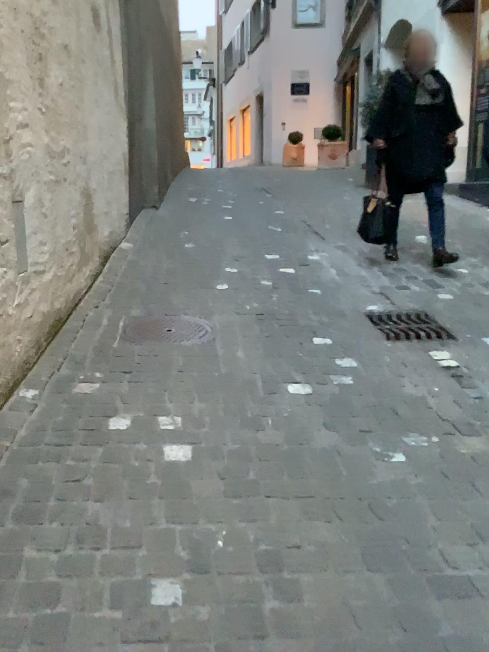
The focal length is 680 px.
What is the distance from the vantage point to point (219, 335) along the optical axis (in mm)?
3443

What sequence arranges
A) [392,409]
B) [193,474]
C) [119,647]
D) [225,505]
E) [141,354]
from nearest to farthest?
[119,647] → [225,505] → [193,474] → [392,409] → [141,354]

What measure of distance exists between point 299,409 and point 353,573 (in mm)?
958

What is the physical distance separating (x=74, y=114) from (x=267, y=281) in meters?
1.60

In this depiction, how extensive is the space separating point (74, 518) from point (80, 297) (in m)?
2.20

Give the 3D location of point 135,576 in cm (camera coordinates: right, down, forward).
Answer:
(-27, 62, 170)

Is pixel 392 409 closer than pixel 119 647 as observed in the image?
No

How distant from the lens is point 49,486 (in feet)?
6.76

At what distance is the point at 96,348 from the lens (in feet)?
10.5

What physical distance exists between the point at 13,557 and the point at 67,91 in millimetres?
2702

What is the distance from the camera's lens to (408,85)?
480 centimetres

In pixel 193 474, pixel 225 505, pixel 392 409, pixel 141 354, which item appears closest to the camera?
pixel 225 505

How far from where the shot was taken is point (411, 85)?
4788 millimetres

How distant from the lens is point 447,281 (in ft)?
15.1

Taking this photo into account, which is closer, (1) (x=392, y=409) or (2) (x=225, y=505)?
(2) (x=225, y=505)

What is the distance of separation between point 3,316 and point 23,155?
0.72 meters

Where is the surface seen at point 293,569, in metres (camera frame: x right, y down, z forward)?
(0.12, 0.62, 1.76)

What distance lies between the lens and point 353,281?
15.0 feet

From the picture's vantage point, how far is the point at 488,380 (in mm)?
3025

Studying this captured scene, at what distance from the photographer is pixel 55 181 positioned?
3.31 metres

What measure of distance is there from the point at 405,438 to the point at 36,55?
228 cm

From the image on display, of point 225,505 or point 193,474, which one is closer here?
point 225,505

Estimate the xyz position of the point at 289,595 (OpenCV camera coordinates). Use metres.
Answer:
(0.11, 0.65, 1.67)
